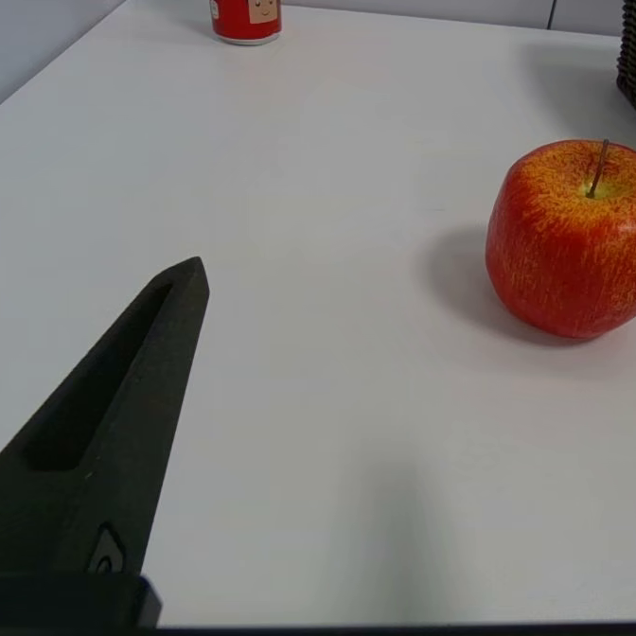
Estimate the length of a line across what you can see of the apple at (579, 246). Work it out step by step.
Real size ≈ 8.3 cm
Edges: (546, 333), (619, 143)
Size in the image = √((619 - 546)² + (333 - 143)²) = 204 px
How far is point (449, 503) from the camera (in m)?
0.200
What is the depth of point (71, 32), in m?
0.470
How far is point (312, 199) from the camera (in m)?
0.330
